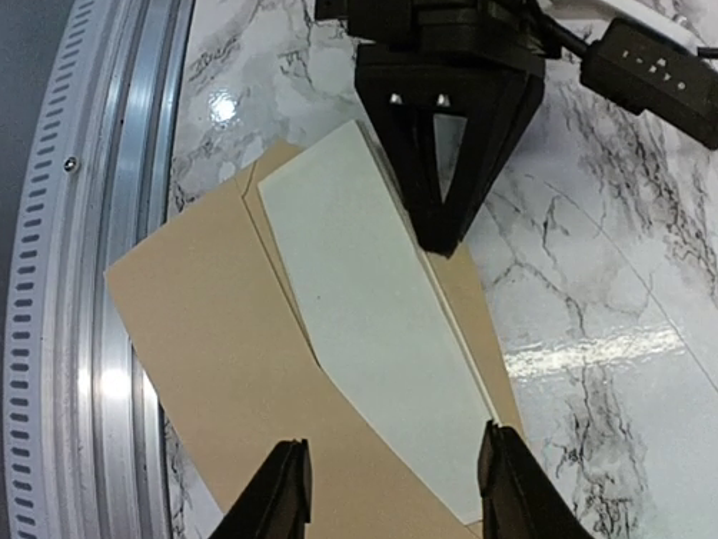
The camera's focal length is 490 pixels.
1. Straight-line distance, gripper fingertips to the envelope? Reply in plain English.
Distance from the claw tips to the envelope is estimated at 161mm.
